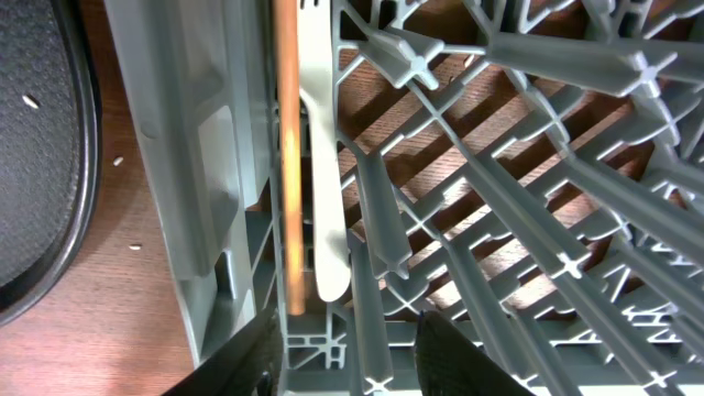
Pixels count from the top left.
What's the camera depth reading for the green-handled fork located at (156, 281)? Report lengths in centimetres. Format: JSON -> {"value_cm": null}
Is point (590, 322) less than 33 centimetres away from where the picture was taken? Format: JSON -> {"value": true}
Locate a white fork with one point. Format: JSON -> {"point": [325, 165]}
